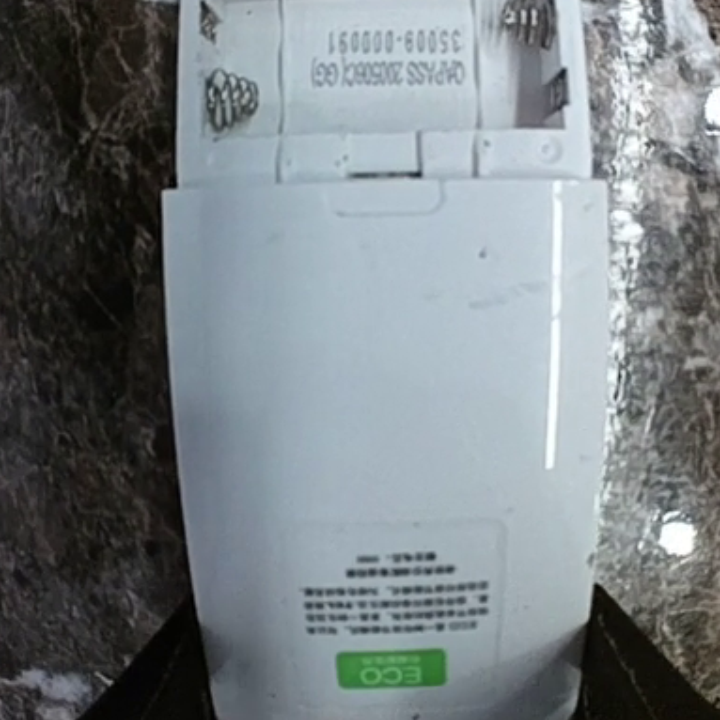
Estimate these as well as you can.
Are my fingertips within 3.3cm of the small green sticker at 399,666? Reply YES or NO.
YES
